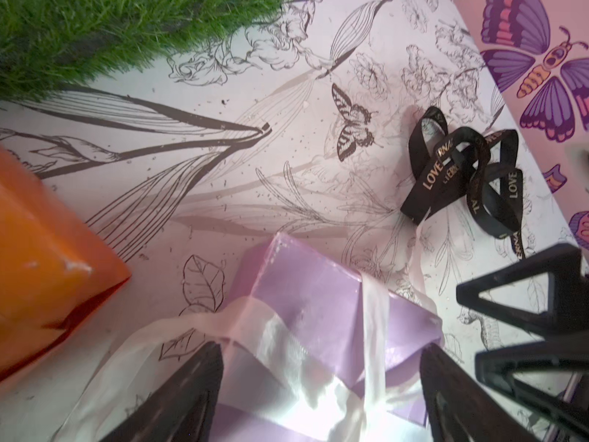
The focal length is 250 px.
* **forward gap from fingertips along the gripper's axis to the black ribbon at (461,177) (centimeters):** 27
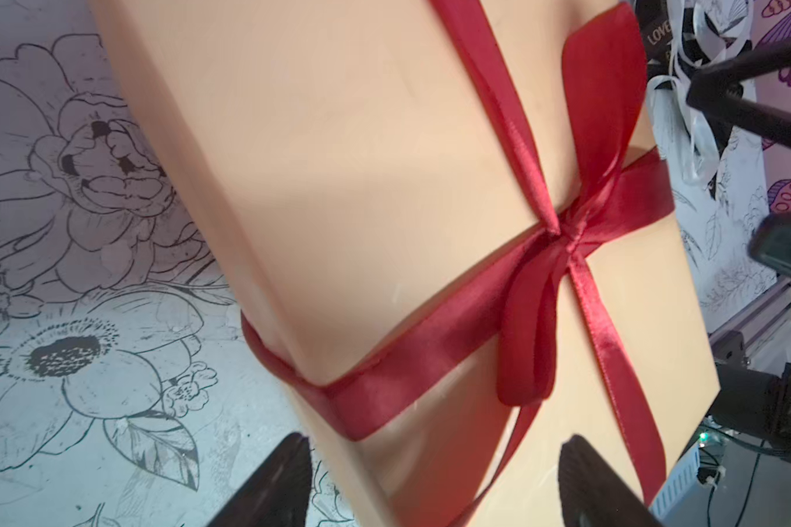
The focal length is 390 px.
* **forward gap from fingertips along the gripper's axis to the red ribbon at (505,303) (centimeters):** 4
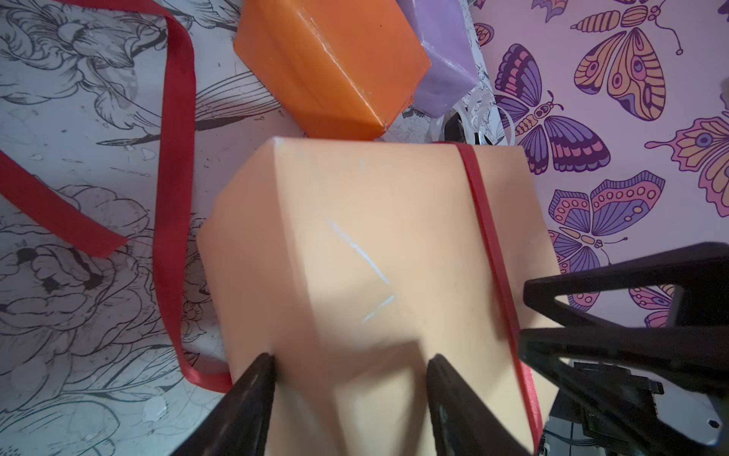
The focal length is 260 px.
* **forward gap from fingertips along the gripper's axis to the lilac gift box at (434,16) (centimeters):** 31
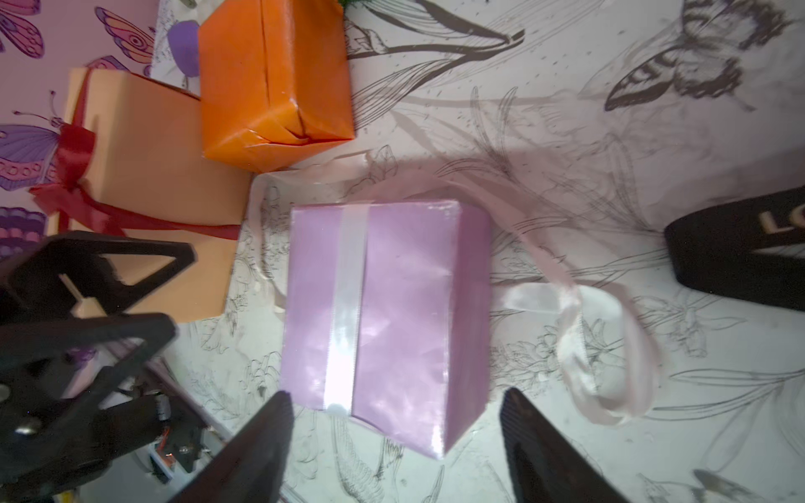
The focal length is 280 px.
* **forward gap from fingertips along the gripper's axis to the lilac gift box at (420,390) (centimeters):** 4
